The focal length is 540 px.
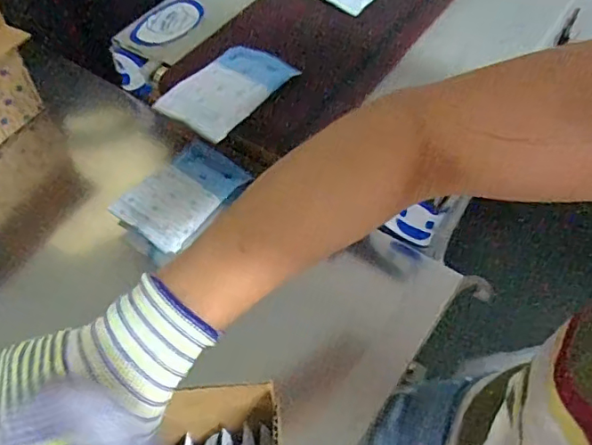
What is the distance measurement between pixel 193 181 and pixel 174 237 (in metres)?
0.069

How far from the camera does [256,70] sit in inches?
22.50

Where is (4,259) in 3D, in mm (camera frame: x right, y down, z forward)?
(-402, 50, 720)

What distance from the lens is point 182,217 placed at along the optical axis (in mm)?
544

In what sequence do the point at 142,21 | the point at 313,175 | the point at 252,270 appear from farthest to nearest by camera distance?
the point at 142,21, the point at 313,175, the point at 252,270

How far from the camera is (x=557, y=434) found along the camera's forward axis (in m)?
0.306

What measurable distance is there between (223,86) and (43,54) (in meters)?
0.415

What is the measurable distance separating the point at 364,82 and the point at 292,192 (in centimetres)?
42.1

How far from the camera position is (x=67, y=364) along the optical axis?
26.4cm

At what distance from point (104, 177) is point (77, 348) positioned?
31.36 inches

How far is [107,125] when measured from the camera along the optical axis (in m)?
0.945

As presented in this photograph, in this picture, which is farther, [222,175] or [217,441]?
[222,175]

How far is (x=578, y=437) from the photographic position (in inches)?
11.62

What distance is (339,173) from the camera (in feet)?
1.054

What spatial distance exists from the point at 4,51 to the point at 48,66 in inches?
10.32

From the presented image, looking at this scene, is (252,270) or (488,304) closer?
(252,270)

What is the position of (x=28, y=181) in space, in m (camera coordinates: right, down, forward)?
(-0.355, -0.054, 0.697)

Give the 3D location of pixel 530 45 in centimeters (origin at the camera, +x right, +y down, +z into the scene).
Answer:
(66.1, -49.9, 157.8)

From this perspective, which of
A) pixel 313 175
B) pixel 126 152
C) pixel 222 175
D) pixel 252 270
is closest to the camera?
pixel 252 270

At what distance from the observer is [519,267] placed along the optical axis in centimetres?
52.4

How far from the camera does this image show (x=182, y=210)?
548 mm

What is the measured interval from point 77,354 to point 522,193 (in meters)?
0.254

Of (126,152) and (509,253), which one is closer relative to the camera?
(509,253)
